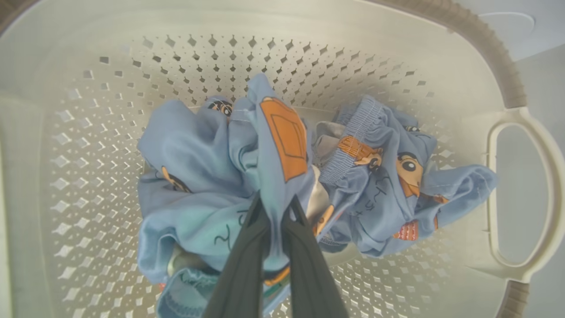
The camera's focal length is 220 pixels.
Euclidean point column 120, row 276–the basket located at column 80, row 145 (inches)	3.7
farther one between the basket located at column 80, row 145 and point column 111, row 270	point column 111, row 270
farthest of point column 402, row 20 and point column 120, row 276	point column 120, row 276
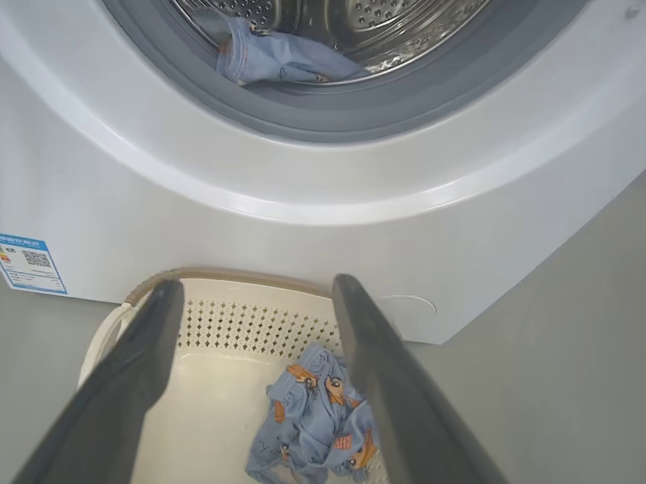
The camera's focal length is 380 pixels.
Euclidean point column 428, row 434–point column 634, row 450 (inches)	26.9
farther one between point column 428, row 434 and point column 571, row 162	point column 571, row 162
farthest of point column 80, row 216 and point column 236, row 401	point column 236, row 401
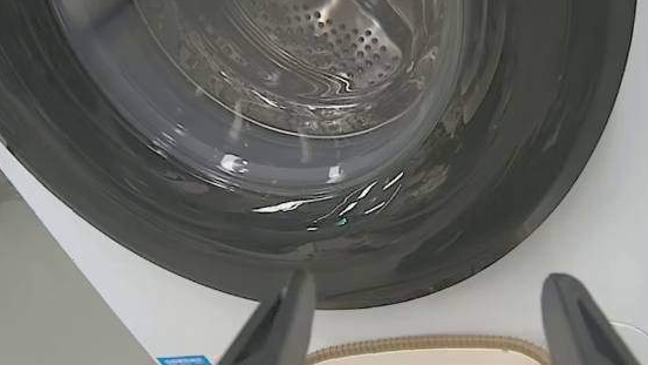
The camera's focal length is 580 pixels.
Euclidean the door located at column 563, row 42–point column 626, row 278 (inches)	9.0
farther one between point column 626, row 278 and the door located at column 563, row 42	point column 626, row 278
farthest of point column 635, row 324 and point column 373, row 324	point column 373, row 324
